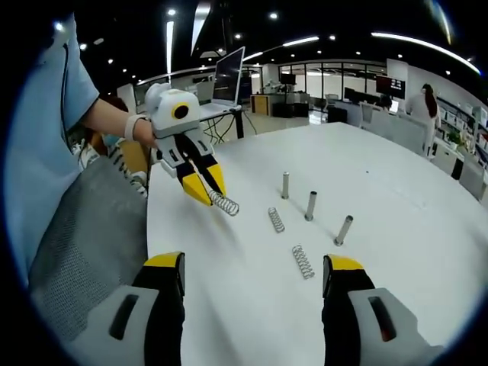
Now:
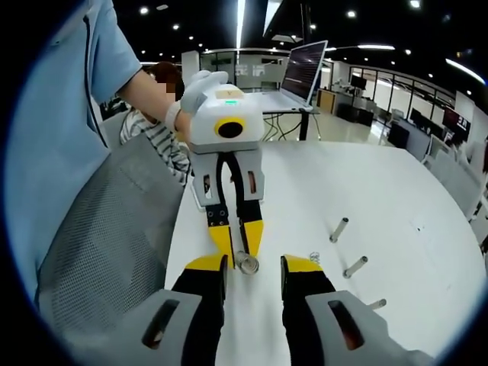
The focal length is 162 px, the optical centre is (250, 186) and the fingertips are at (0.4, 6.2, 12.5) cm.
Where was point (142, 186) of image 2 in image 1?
[112, 198]
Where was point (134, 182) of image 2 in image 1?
[104, 195]
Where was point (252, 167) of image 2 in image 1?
[200, 138]
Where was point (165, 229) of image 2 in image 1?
[139, 234]
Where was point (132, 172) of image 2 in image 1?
[101, 187]
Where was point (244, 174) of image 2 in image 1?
[195, 142]
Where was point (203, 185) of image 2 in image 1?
[171, 156]
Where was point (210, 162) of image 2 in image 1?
[170, 142]
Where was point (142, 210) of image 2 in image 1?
[116, 218]
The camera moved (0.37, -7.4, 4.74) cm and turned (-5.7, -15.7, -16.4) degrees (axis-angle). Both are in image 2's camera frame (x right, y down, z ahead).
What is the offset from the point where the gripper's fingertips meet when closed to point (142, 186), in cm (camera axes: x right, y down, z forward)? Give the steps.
Same point in image 1: (112, 198)
Lens distortion: too large to triangulate
Estimated depth ~ 26.4 cm
Right of the camera ~ -20.8 cm
Down from the camera ~ 0.0 cm
Offset = (right, down, depth) - fingertips = (-20.8, 0.0, 26.4) - (0.4, 6.2, 12.5) = (-21.2, -6.2, 13.9) cm
Would the fingertips close on that exact spot? no
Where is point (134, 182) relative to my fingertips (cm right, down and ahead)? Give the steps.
Same point in image 1: (104, 195)
Lens distortion: too large to triangulate
Estimated depth ~ 24.6 cm
Right of the camera ~ -21.6 cm
Down from the camera ~ -0.7 cm
Offset = (right, down, depth) - fingertips = (-21.6, -0.7, 24.6) - (0.4, 6.2, 12.5) = (-22.0, -6.9, 12.1) cm
Would the fingertips close on that exact spot? no
